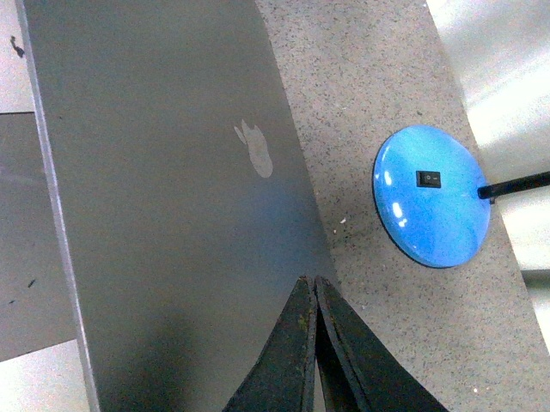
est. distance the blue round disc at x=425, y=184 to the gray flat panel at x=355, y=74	13.0 centimeters
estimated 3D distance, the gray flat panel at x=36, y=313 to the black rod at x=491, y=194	36.5 centimeters
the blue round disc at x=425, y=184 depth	29.6 centimeters
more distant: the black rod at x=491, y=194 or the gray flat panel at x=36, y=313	the black rod
